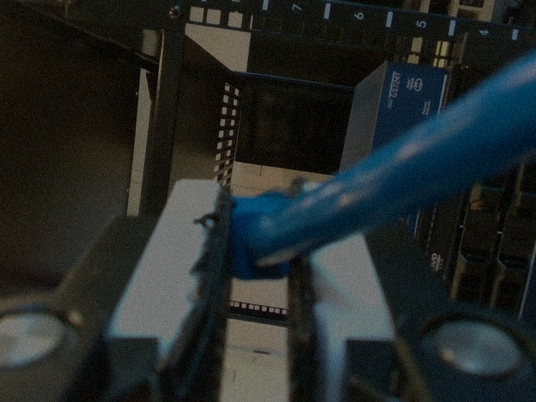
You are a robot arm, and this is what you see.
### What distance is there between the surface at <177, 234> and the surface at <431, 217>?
About 32.5 cm

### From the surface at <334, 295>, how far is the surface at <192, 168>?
About 43.3 cm

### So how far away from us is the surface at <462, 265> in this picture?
About 37.9 cm

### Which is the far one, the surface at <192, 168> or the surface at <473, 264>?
The surface at <192, 168>

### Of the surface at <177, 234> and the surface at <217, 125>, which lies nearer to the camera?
The surface at <177, 234>

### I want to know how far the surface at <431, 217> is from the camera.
About 38.4 cm

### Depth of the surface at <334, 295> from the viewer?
About 7.3 cm

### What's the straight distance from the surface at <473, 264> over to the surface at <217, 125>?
About 33.0 cm

